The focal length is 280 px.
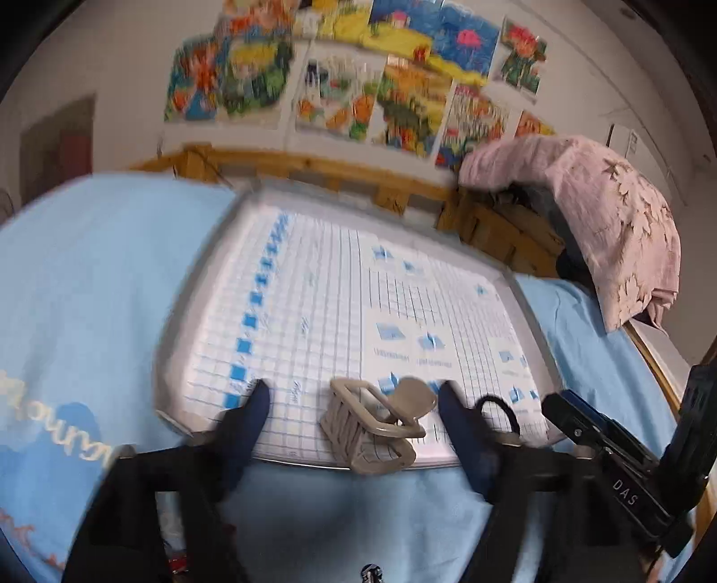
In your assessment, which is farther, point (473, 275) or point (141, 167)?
point (141, 167)

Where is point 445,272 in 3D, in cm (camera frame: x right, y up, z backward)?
(11.0, 4.9, -31.9)

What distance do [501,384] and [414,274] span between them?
5.77 inches

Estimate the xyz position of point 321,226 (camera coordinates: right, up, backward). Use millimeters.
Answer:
(-34, 90, -277)

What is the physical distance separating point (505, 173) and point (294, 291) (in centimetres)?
74.0

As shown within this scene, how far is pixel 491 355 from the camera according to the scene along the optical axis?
25.7cm

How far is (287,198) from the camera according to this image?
0.267 metres

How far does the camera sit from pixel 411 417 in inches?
5.36

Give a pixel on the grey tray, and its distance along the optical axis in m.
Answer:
(187,305), 0.155 m

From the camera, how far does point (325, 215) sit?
0.284m

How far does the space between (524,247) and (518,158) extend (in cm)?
25.3

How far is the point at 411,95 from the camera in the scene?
2.437ft

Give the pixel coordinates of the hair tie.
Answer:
(497, 411)

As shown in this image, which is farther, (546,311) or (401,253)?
(546,311)

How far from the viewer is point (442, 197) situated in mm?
959

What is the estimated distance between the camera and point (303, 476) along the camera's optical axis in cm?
13.8

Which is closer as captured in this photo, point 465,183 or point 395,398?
point 395,398

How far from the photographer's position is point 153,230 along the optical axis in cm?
17.3

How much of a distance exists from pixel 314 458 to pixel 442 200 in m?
1.035
